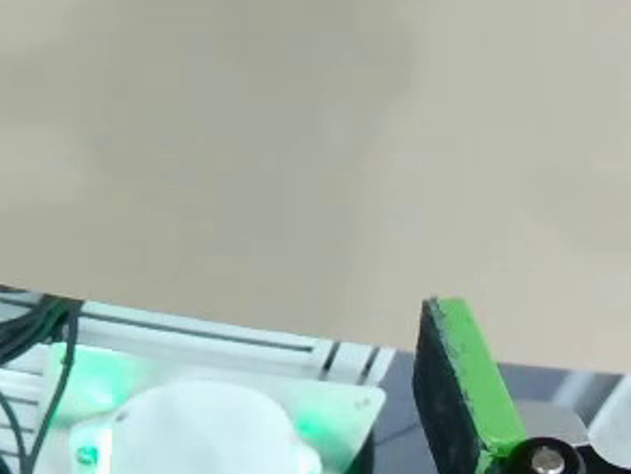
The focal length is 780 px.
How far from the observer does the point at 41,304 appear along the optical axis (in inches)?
18.95

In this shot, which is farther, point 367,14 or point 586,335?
point 586,335

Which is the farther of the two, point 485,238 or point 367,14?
point 485,238

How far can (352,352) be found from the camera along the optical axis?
552 mm

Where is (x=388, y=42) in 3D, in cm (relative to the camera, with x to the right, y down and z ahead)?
(2.8, -7.0, 27.9)

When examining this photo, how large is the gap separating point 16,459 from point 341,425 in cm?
25.1

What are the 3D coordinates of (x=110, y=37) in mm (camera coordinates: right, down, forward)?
(-71, -69, 259)

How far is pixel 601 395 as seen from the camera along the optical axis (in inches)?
66.49

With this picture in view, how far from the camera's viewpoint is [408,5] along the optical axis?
272 mm

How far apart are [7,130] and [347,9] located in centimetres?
13.2

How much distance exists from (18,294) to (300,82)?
285 mm

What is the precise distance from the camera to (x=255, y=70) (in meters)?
0.275

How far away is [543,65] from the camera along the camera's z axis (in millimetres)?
295

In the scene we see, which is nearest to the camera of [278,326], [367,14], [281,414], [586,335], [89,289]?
[367,14]

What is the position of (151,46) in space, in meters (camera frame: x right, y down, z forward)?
(-0.057, -0.067, 0.264)

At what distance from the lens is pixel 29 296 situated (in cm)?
47.8

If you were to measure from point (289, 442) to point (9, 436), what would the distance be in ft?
0.689

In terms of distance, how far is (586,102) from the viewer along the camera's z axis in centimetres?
30.7

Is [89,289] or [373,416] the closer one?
[89,289]

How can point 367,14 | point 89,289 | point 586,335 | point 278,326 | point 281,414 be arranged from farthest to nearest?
1. point 281,414
2. point 586,335
3. point 278,326
4. point 89,289
5. point 367,14

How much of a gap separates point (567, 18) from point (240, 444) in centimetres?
34.6

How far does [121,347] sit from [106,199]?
0.238 meters

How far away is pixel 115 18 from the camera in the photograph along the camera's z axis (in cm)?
25.6
